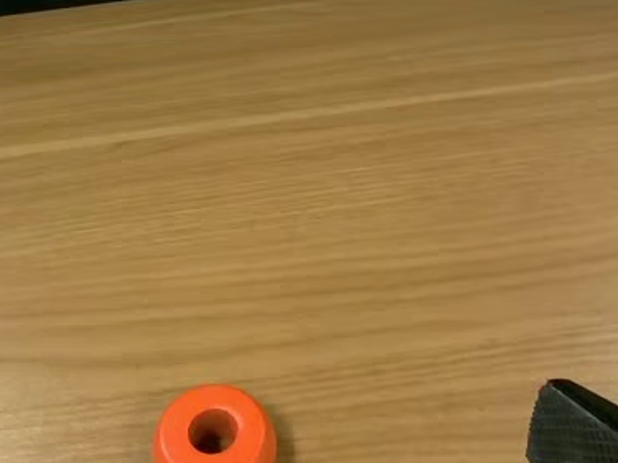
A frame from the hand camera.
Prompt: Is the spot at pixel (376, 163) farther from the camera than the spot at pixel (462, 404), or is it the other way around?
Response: the spot at pixel (376, 163)

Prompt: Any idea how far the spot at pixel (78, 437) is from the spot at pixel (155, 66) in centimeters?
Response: 30.4cm

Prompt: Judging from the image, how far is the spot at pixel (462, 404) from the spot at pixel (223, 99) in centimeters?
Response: 25.7cm

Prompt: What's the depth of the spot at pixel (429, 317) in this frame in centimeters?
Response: 29.3cm

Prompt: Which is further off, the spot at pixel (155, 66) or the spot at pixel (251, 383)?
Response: the spot at pixel (155, 66)

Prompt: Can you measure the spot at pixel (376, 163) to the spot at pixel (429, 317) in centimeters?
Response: 11.3cm

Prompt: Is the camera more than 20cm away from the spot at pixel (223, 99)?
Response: yep

